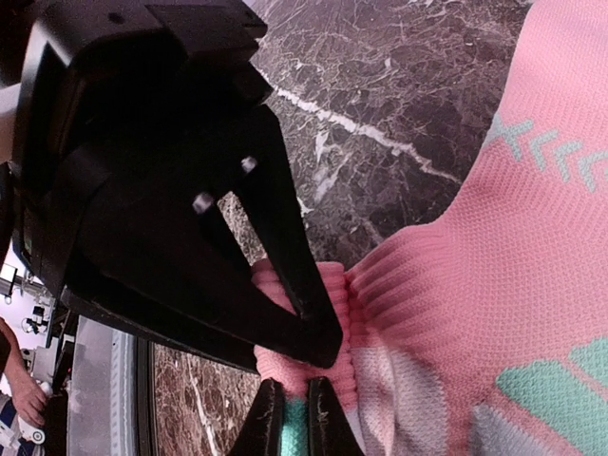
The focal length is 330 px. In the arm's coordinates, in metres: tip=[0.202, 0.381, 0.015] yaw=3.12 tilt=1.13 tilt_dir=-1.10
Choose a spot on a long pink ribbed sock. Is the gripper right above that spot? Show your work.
Long pink ribbed sock: pixel (478, 342)
Going straight down, the gripper lands at: (336, 392)
Offset right in the image ≈ 0.056 m
Offset up in the image ≈ 0.009 m
Image right, in the arm's axes = (cos(yaw), sin(yaw)) = (cos(3.12), sin(3.12)) = (-1.000, 0.022)
Image up, in the arm's axes = (-sin(yaw), cos(yaw)) = (-0.022, -1.000)
Move = offset right · image right + offset up · image up = 0.056 · (-1.000, 0.022) + 0.009 · (-0.022, -1.000) = (-0.056, -0.008) m
New position = tip + move = (0.202, 0.381) + (-0.056, -0.008) = (0.146, 0.373) m
Distance to move = √((-0.056)² + (-0.008)²) = 0.057 m
Lined up (within 0.02 m)? 0.057 ≥ 0.02, so no
